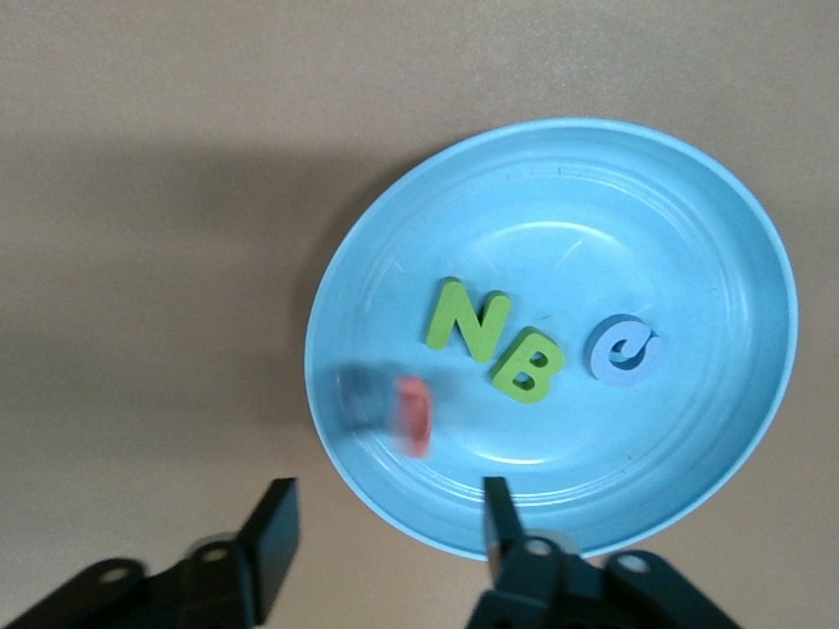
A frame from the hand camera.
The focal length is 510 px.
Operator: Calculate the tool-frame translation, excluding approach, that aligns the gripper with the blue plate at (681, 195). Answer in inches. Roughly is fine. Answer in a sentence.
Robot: The gripper should go 4 inches right and 4 inches up.
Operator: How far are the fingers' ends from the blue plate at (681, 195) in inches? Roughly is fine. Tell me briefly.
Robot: Around 6 inches, I'd say.
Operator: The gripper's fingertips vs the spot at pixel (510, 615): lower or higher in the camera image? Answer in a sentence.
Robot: In the camera image, the gripper's fingertips appear higher than the spot at pixel (510, 615).
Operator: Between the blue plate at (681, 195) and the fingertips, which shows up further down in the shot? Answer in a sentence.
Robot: The fingertips are further down in the shot.
